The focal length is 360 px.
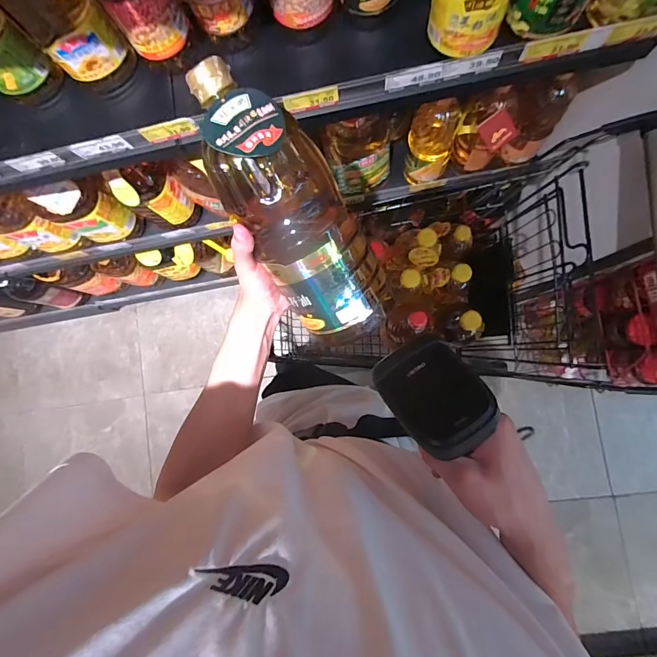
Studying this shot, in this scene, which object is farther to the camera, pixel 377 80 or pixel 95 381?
pixel 95 381

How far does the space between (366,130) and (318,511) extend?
74.6 centimetres

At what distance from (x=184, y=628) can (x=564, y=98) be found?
100.1 centimetres

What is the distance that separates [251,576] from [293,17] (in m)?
0.732

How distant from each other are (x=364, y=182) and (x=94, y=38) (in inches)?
22.59

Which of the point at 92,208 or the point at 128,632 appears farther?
the point at 92,208

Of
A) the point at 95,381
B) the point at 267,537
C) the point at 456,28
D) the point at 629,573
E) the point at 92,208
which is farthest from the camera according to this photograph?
the point at 95,381

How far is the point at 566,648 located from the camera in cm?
25.3

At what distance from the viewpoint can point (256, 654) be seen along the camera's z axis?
0.161m

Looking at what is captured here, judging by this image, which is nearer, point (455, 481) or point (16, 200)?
point (455, 481)

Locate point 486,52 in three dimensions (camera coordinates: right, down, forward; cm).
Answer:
(24.2, -42.4, 55.4)

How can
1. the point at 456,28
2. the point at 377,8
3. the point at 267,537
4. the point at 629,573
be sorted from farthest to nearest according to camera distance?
the point at 629,573, the point at 377,8, the point at 456,28, the point at 267,537

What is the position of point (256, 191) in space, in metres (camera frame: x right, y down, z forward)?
(-0.061, -0.117, 0.307)

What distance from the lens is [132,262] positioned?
3.940 feet

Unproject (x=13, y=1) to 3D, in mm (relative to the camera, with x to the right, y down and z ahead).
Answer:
(-436, -452, 498)

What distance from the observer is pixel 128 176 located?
771 millimetres

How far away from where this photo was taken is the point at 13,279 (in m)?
1.137

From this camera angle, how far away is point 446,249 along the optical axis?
958mm

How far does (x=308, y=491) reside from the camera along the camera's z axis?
28.4 cm

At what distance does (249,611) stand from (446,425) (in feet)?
0.537

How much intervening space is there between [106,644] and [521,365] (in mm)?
1437

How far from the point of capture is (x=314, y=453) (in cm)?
36.4

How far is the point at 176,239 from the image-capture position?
3.492ft
